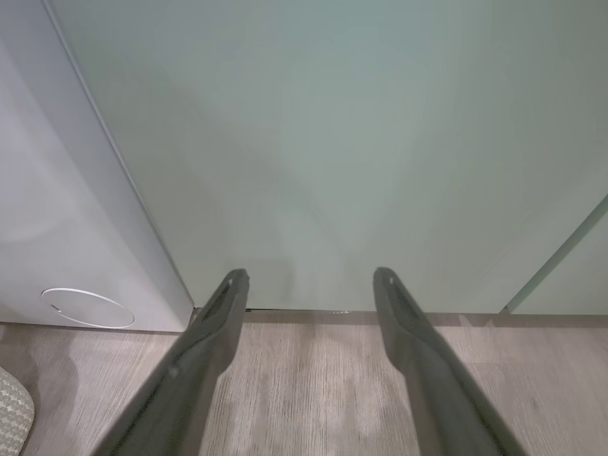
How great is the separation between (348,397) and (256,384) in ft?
0.444

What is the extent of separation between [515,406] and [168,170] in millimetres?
542

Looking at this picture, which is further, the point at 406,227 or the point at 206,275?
the point at 206,275

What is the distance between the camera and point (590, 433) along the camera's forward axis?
1.256 ft

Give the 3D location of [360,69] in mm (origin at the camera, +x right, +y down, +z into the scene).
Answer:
(37, -102, 207)

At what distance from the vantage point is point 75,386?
435 mm

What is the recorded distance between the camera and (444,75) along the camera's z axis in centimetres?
20.8

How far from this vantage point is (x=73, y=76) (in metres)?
0.219

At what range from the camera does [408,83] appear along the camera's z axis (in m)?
0.213

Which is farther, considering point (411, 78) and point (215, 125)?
point (215, 125)

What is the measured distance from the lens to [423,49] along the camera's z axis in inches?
7.79

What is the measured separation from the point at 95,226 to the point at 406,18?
0.307 meters

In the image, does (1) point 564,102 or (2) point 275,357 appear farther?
(2) point 275,357

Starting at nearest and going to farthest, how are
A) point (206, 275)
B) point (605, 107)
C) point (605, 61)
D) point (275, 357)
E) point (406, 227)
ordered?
point (605, 61) < point (605, 107) < point (406, 227) < point (206, 275) < point (275, 357)

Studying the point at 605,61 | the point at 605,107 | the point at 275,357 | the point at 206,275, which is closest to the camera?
the point at 605,61

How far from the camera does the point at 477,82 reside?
0.691 ft

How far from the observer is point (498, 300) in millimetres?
401

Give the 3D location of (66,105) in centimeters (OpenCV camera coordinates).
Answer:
(-17.0, -8.8, 22.7)

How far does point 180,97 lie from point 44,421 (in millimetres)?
486

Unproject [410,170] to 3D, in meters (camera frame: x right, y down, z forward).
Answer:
(0.089, -0.048, 0.261)

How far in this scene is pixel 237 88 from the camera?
218mm

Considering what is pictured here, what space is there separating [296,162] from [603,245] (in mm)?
344

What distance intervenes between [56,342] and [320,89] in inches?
22.33
